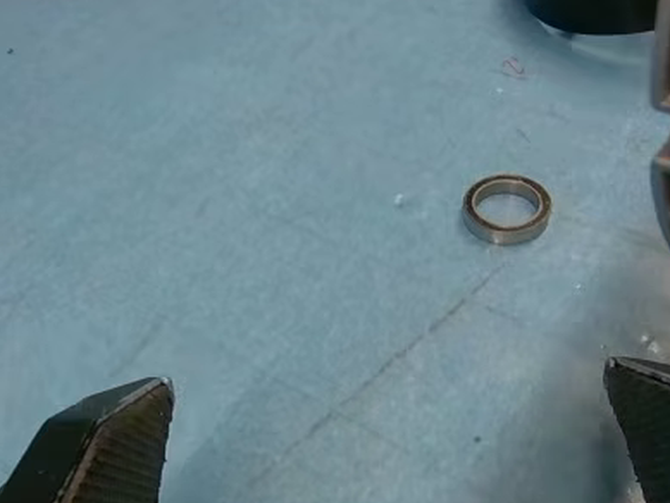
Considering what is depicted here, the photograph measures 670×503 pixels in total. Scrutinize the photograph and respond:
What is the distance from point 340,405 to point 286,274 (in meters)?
0.040

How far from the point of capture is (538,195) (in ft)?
0.572

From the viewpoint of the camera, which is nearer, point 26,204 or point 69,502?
point 69,502

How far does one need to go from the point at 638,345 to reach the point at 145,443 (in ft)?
0.343

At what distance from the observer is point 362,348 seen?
0.152 metres

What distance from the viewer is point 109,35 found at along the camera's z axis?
0.262 meters

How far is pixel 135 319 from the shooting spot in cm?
16.4

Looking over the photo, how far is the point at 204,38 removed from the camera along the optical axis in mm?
252

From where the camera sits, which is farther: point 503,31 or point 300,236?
point 503,31

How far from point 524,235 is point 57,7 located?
8.66 inches

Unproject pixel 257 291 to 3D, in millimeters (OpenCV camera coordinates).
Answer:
(-19, 10, 166)

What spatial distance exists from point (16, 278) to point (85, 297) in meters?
0.023

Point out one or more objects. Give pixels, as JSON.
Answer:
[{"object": "small ring", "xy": [505, 209]}]

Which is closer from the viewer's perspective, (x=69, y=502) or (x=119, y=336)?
(x=69, y=502)

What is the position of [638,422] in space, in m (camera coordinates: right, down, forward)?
(0.043, 0.025, 0.095)

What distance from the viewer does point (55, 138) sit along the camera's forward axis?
0.220 metres

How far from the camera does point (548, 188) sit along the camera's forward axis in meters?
0.180

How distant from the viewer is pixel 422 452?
13.3 cm
